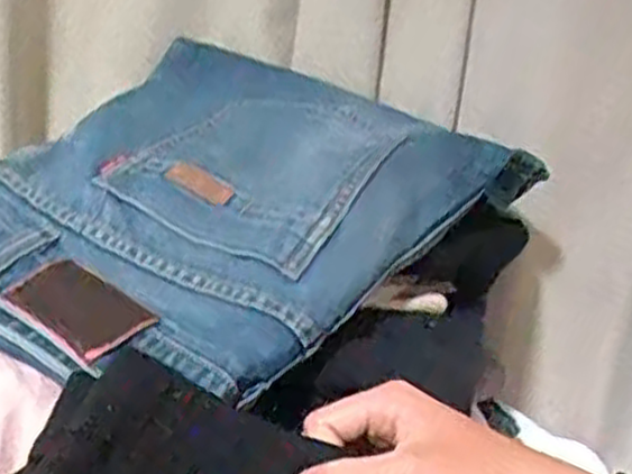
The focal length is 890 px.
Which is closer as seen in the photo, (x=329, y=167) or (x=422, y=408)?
(x=422, y=408)

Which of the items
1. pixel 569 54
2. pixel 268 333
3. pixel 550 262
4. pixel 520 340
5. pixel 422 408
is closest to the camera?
pixel 422 408

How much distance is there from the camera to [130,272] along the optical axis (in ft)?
1.740

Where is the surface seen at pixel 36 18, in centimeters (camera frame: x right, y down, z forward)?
(-25.6, -19.9, 81.6)

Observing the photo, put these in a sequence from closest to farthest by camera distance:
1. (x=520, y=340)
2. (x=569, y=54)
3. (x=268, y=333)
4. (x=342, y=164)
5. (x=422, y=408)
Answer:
(x=422, y=408) < (x=268, y=333) < (x=342, y=164) < (x=569, y=54) < (x=520, y=340)

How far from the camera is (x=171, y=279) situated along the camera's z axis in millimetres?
526

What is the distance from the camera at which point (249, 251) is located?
0.524 metres

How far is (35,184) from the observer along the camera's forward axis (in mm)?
592

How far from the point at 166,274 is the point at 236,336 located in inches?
2.82

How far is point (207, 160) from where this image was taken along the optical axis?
1.959 ft

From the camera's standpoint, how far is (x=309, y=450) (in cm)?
42.0

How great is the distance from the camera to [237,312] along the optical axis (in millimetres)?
499

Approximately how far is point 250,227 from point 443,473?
20.8 centimetres

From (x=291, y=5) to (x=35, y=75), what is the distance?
266 mm

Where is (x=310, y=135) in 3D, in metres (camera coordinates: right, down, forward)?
(-0.004, -0.068, 0.602)

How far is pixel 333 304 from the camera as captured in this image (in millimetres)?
512

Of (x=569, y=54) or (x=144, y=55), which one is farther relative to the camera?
(x=144, y=55)

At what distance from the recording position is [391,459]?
401 millimetres

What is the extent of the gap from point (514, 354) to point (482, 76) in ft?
1.073

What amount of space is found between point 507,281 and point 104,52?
1.456 ft

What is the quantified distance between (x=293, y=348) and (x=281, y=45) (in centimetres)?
35.1

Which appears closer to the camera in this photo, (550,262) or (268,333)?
(268,333)

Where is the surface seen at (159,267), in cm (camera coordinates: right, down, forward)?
(-9.4, 1.9, 53.3)
